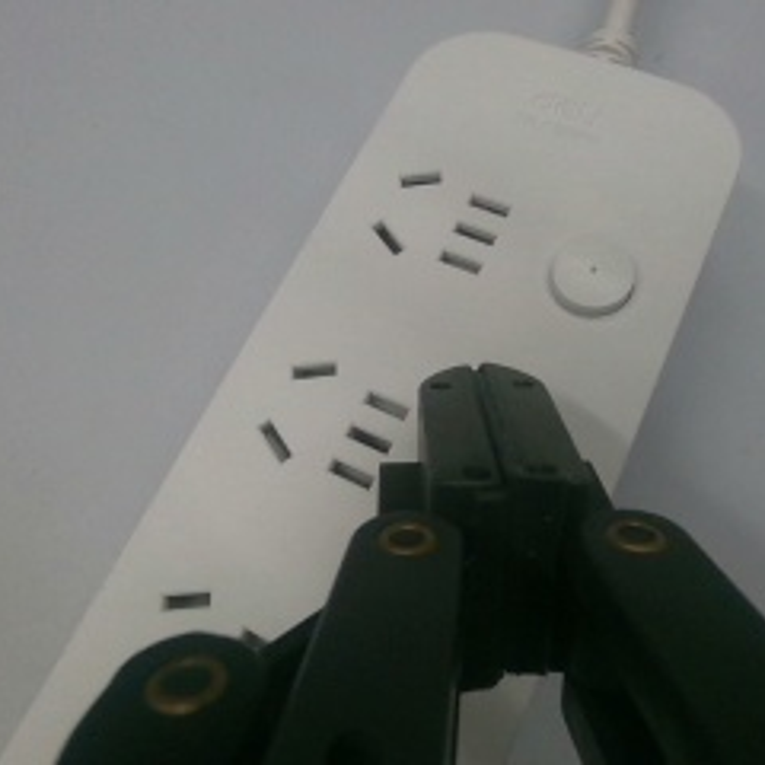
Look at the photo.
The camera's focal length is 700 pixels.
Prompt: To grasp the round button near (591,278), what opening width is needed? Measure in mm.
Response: approx. 15 millimeters

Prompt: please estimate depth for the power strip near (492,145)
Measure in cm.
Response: approx. 13.2 centimeters

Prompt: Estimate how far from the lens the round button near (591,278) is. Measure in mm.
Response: approx. 118 millimeters

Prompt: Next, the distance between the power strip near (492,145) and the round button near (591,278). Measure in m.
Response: approx. 0.034 meters

